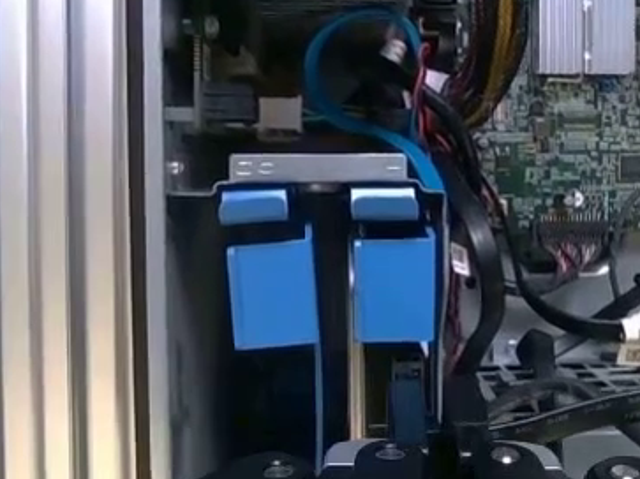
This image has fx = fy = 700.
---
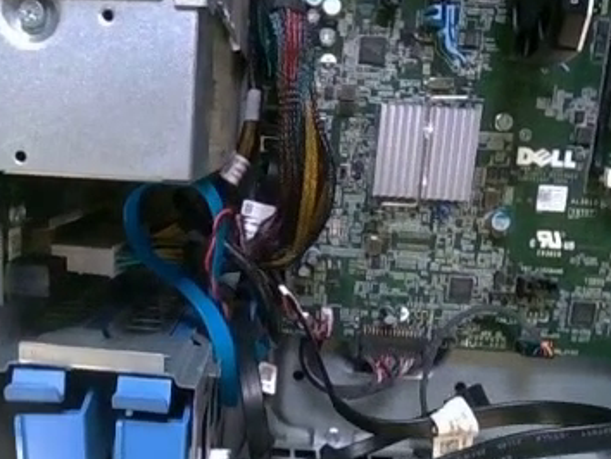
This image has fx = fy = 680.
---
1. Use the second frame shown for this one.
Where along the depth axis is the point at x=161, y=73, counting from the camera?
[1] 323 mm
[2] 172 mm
2
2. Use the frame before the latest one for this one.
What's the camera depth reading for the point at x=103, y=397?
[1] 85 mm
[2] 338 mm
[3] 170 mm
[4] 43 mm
2
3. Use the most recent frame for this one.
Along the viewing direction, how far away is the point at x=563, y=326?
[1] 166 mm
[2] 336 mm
2
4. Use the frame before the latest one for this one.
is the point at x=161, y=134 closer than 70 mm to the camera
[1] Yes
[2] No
2
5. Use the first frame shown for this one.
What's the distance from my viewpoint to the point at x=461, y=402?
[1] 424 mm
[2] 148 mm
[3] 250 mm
2
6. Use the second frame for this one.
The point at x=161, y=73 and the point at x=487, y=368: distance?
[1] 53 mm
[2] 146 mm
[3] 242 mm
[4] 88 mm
3
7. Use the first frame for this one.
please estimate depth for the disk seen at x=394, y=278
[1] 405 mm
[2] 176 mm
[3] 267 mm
2
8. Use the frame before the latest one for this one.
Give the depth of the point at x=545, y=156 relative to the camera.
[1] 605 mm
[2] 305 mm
2
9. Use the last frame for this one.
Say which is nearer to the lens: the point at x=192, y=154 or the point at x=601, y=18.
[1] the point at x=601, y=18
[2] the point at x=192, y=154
2
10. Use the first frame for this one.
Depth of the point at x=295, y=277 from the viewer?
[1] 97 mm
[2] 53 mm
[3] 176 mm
3
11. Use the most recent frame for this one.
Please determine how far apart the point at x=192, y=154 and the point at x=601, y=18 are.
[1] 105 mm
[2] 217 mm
2
